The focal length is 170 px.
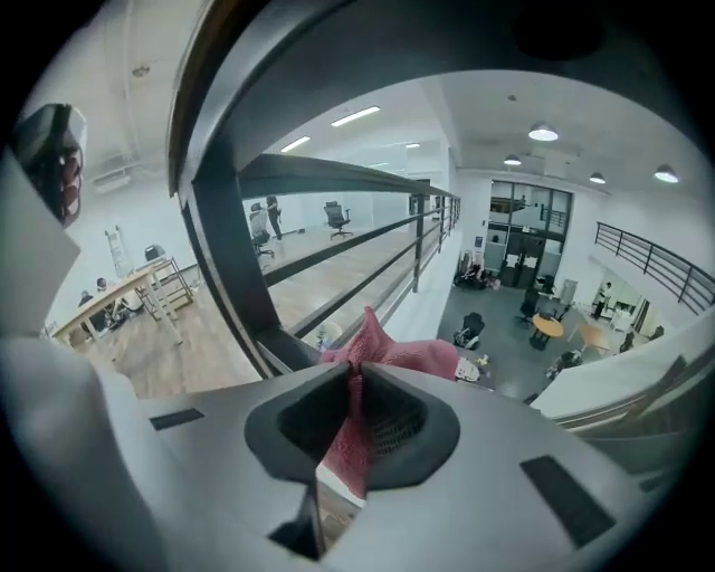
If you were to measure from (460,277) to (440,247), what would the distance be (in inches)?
213.37

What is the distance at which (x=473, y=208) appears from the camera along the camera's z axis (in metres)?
5.924

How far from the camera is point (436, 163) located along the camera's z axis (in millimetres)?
5732

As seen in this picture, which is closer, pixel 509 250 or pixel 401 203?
pixel 401 203

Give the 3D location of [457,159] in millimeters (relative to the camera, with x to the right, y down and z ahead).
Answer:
(3130, -3911, 4135)

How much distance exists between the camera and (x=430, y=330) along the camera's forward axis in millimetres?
1092

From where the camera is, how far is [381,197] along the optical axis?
4.655 m

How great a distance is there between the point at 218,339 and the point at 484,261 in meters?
9.107

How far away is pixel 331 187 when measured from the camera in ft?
1.374

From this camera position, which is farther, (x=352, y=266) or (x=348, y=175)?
(x=352, y=266)

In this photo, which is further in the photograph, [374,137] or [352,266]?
[374,137]

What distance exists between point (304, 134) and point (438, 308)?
257.98 inches

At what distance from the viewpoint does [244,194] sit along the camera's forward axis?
25.2 centimetres

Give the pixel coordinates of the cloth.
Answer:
[385,355]

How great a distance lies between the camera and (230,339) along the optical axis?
1.286m

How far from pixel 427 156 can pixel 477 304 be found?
20.654ft

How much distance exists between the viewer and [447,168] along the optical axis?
3385mm

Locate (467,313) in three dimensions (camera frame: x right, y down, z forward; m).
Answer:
(3.878, 1.053, 5.317)

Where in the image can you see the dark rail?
(335, 67)
